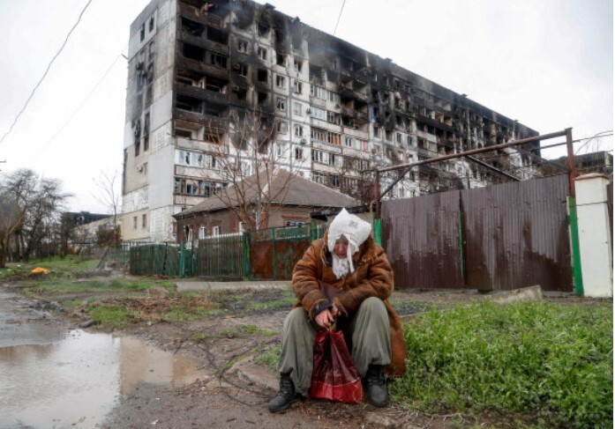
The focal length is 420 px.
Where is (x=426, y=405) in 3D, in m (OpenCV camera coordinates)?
(0.75, 1.20, 2.62)

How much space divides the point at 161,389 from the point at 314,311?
155 cm

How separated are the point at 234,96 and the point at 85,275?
2765 cm

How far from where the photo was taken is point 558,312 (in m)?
4.59

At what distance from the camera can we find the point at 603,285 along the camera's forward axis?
6.73m

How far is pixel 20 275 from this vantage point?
2062cm

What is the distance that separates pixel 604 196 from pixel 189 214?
29941mm

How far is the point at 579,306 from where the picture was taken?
18.6ft

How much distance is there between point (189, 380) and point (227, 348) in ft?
3.45

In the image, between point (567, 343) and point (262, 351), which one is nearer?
point (567, 343)

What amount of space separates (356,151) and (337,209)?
97.8 ft

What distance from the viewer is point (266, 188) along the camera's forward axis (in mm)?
25500

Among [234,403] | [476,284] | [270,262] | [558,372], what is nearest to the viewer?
[558,372]

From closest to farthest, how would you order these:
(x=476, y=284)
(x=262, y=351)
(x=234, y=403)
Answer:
(x=234, y=403), (x=262, y=351), (x=476, y=284)

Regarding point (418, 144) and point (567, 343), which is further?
point (418, 144)

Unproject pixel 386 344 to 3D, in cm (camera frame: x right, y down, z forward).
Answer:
(55, 90, 288)

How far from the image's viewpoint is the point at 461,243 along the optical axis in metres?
8.76

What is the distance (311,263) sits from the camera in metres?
3.19

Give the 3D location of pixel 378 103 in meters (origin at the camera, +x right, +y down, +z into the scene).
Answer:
(9.70, -15.28, 57.22)

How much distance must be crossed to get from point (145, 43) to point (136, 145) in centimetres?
1111

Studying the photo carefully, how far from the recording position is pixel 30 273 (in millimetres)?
21031

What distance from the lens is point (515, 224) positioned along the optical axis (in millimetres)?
7992

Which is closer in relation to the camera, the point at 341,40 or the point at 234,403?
the point at 234,403
